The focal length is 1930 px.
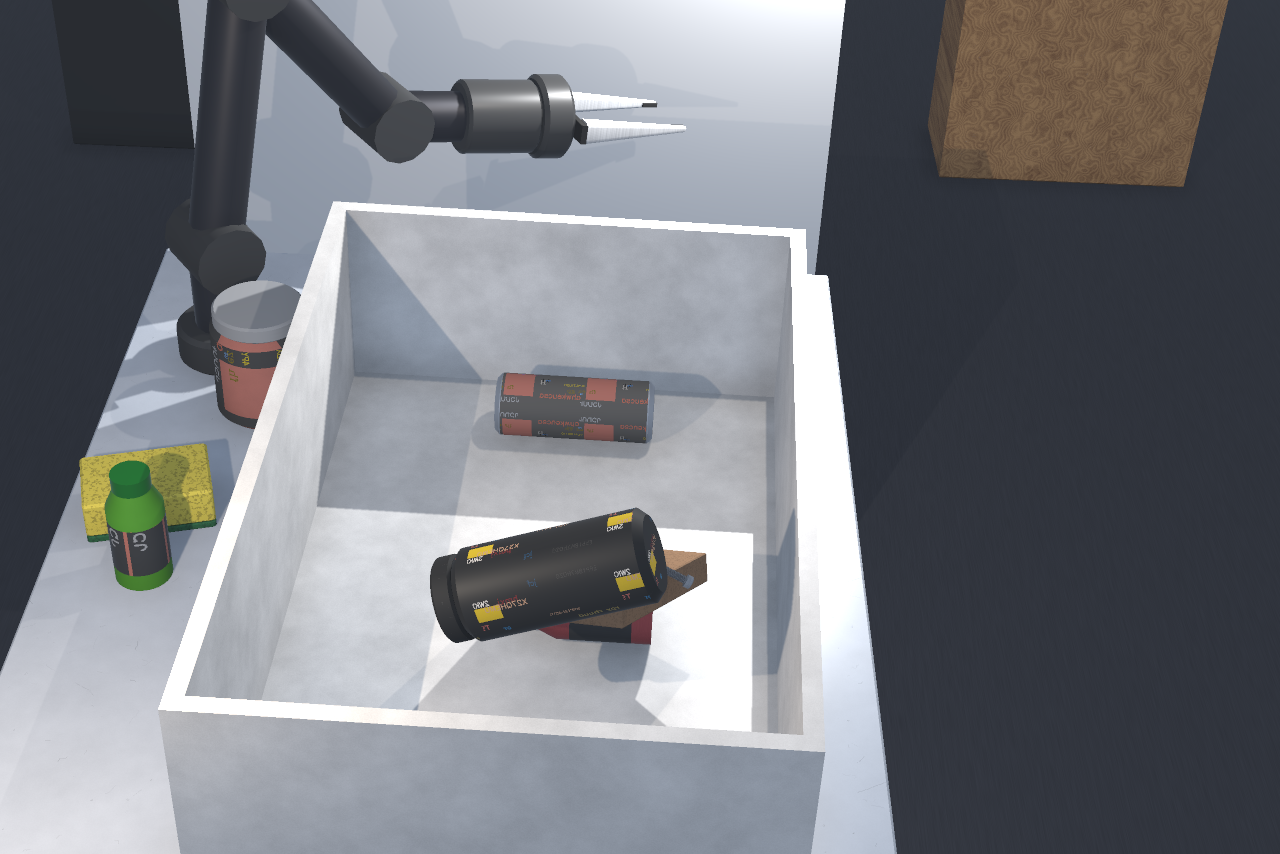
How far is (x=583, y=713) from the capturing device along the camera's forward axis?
1402mm

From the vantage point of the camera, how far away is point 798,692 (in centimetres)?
122.3

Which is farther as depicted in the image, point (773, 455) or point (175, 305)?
point (175, 305)

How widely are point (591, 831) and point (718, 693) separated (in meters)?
0.242

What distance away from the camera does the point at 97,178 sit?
3.341 metres

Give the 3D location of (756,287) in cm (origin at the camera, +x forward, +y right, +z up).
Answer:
(165.4, 10.0, 11.9)

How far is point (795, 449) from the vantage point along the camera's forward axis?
54.86 inches

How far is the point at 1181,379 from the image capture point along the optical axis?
2.988m

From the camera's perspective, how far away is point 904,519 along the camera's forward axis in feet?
8.825

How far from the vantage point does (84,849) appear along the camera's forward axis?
1.289 meters

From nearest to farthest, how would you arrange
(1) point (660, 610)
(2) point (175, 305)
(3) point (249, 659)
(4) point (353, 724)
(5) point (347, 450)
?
(4) point (353, 724)
(3) point (249, 659)
(1) point (660, 610)
(5) point (347, 450)
(2) point (175, 305)

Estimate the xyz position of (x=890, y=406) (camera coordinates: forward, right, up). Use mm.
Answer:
(2901, 376, 31)

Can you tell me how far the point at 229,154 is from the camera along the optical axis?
5.298 feet

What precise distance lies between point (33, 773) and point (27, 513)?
4.444 feet

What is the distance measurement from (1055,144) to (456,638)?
7.759 feet

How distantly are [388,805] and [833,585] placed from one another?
0.465 meters

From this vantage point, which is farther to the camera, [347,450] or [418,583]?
[347,450]

